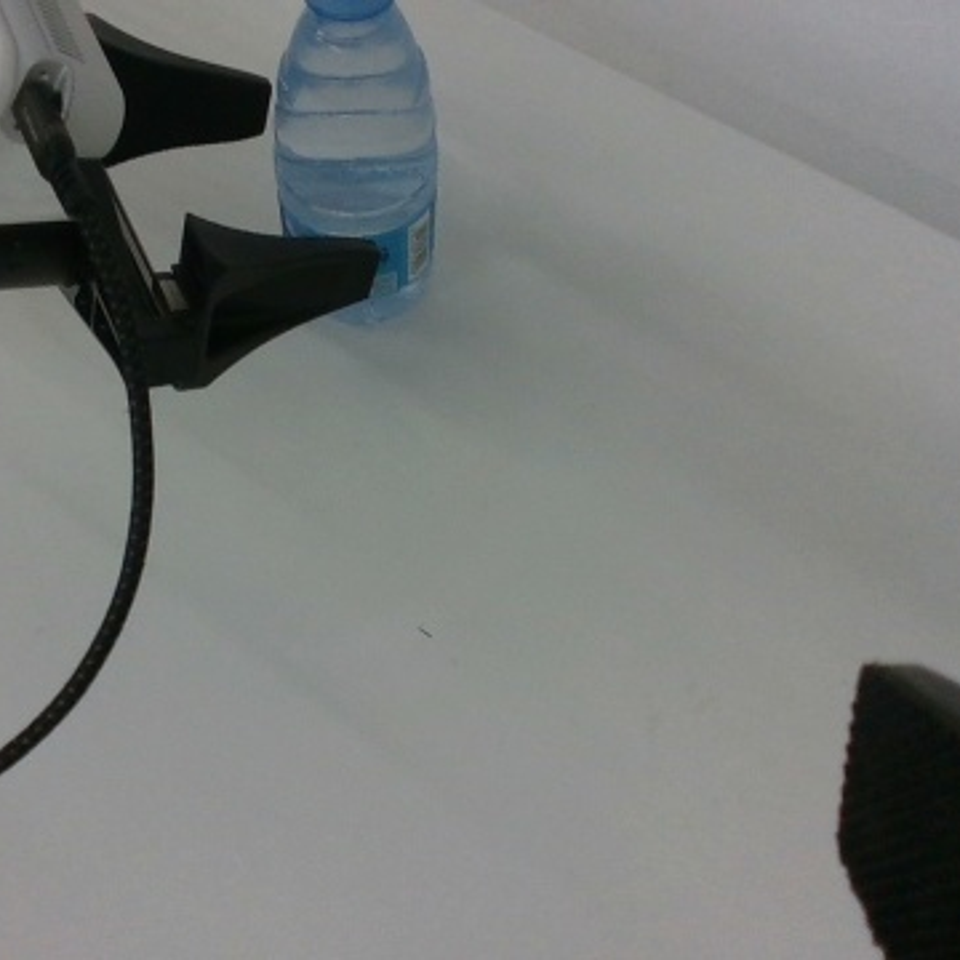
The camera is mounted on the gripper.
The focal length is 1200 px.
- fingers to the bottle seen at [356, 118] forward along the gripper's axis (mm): 368
